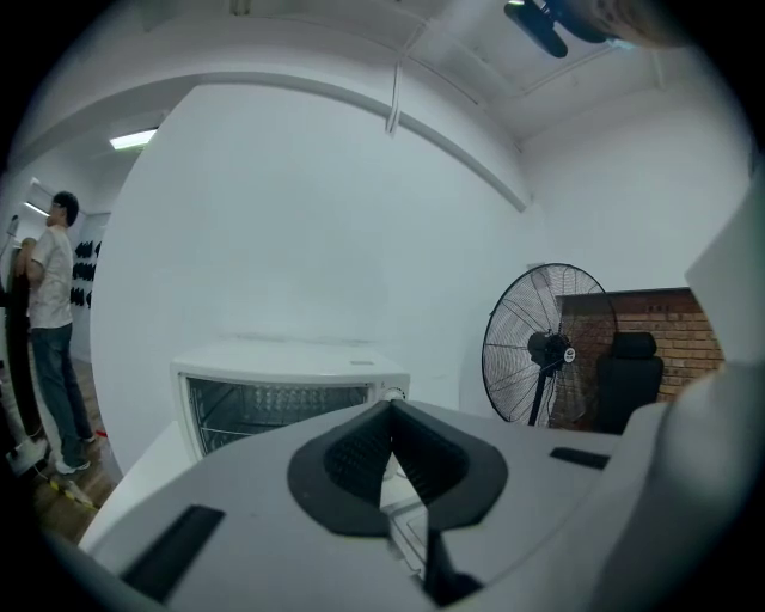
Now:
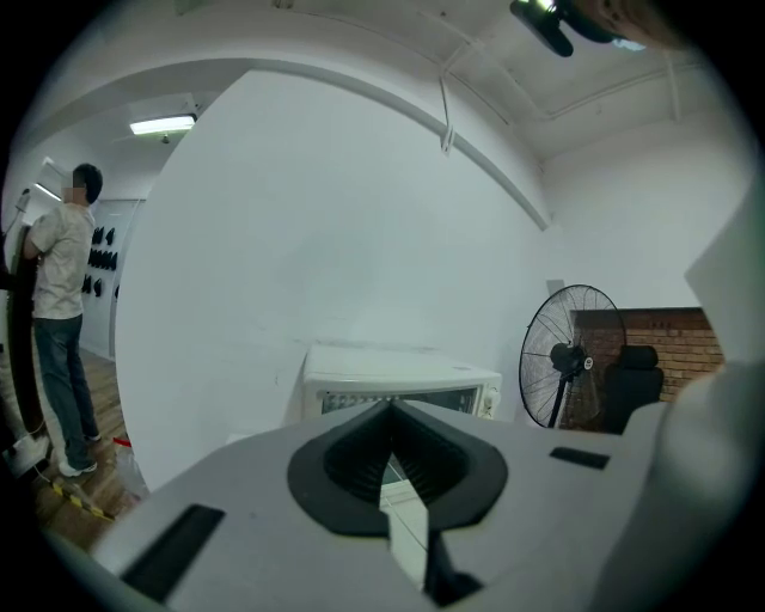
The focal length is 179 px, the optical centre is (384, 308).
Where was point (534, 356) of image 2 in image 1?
[502, 348]
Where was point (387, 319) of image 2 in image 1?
[309, 310]
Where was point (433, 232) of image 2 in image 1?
[367, 215]
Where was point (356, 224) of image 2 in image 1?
[276, 216]
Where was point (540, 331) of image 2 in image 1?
[507, 319]
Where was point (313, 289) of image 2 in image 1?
[232, 283]
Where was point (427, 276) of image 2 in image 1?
[357, 263]
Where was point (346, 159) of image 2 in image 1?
[271, 155]
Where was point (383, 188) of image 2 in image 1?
[308, 176]
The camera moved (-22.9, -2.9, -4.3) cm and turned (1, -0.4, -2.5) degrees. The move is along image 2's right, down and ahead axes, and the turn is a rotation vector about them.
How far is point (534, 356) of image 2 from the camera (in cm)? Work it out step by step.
In image 1: (502, 348)
Lens distortion: too large to triangulate
Depth by eye ≈ 69.3 cm
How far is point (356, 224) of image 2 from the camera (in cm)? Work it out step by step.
In image 1: (276, 216)
Lens distortion: too large to triangulate
Depth by eye ≈ 52.0 cm
